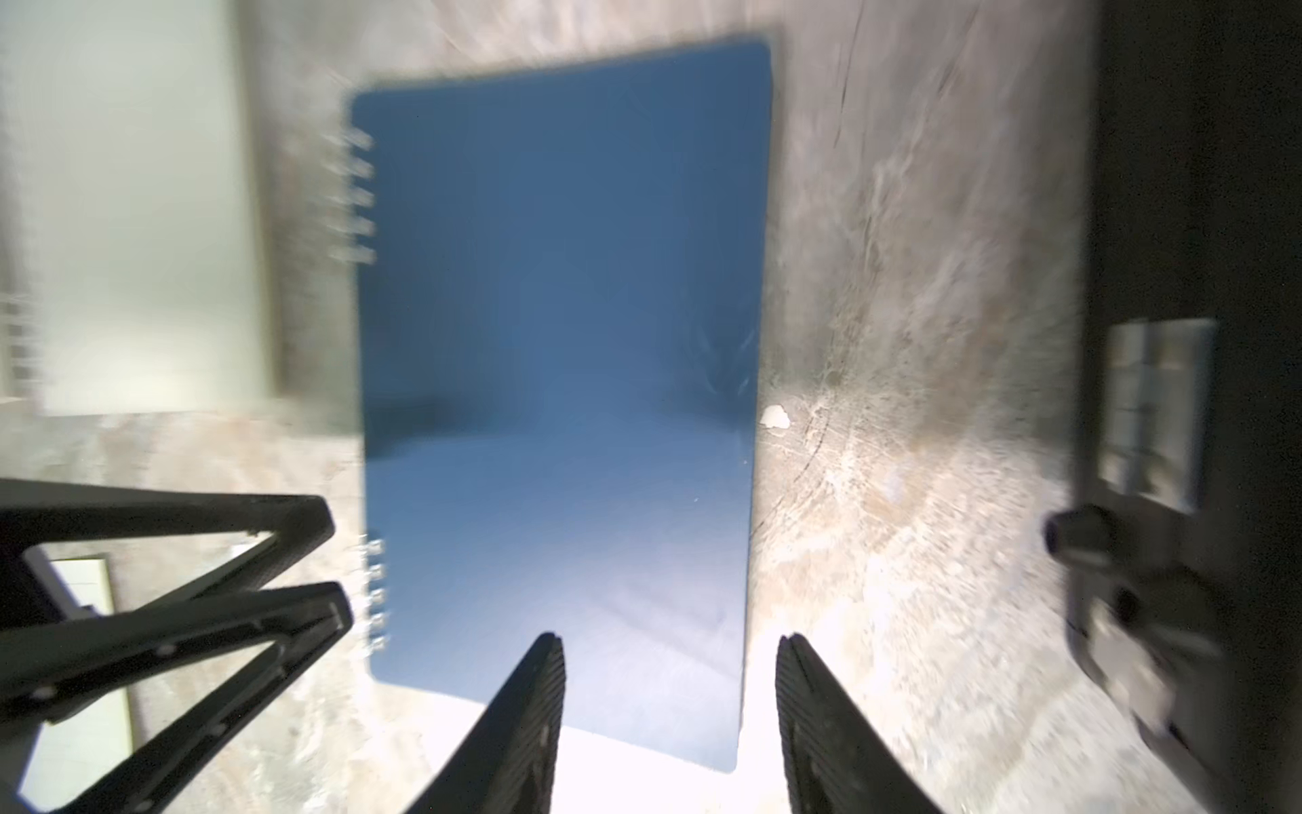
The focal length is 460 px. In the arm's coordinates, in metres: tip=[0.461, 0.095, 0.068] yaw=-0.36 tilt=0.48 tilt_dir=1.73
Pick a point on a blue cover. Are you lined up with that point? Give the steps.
Blue cover: pixel (558, 292)
Spot straight below the gripper: (709, 551)
Offset right in the picture ≈ -0.053 m
Offset up in the picture ≈ 0.084 m
Picture right, in the arm's axes = (cos(yaw), sin(yaw)) = (cos(-0.36), sin(-0.36)) = (0.936, -0.352)
Picture up, in the arm's axes = (-sin(yaw), cos(yaw)) = (0.352, 0.936)
Move = offset right · picture right + offset up · picture up = -0.053 · (0.936, -0.352) + 0.084 · (0.352, 0.936) = (-0.020, 0.097) m
Target = tip + move = (0.461, 0.095) + (-0.020, 0.097) = (0.441, 0.192) m
Distance to move = √((-0.020)² + 0.097²) = 0.099 m
Lined up (within 0.02 m)? 0.099 ≥ 0.02, so no
